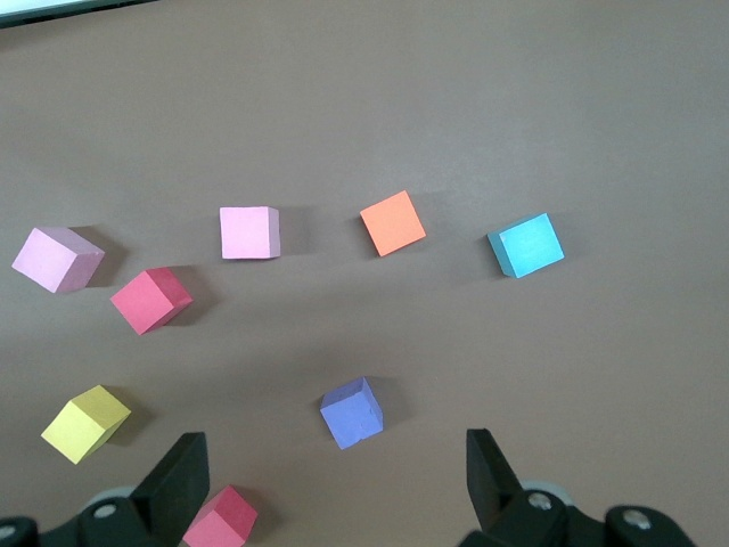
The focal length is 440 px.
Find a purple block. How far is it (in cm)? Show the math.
Pixel: (350, 407)
Opposite edges: (328, 425), (376, 401)
Apparent size = √((376 − 328)² + (425 − 401)²) = 54 px
True size ≈ 6.6 cm
Depth = focal length × true size / apparent size = 440 × 6.6 / 54 = 53.8 cm
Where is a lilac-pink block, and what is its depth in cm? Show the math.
Pixel: (57, 256)
Opposite edges: (41, 286), (74, 232)
Apparent size = √((74 − 41)² + (286 − 232)²) = 63 px
True size ≈ 8.0 cm
Depth = focal length × true size / apparent size = 440 × 8.0 / 63 = 55.9 cm
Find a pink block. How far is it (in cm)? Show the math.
Pixel: (155, 295)
Opposite edges: (127, 319), (176, 279)
Apparent size = √((176 − 127)² + (319 − 279)²) = 63 px
True size ≈ 7.7 cm
Depth = focal length × true size / apparent size = 440 × 7.7 / 63 = 53.8 cm
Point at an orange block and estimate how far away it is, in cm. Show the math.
Pixel: (393, 225)
Opposite edges: (383, 201), (404, 247)
Apparent size = √((404 − 383)² + (247 − 201)²) = 51 px
True size ≈ 5.9 cm
Depth = focal length × true size / apparent size = 440 × 5.9 / 51 = 50.9 cm
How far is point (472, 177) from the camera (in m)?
0.57
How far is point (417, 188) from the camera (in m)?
0.58
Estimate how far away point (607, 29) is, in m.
0.55
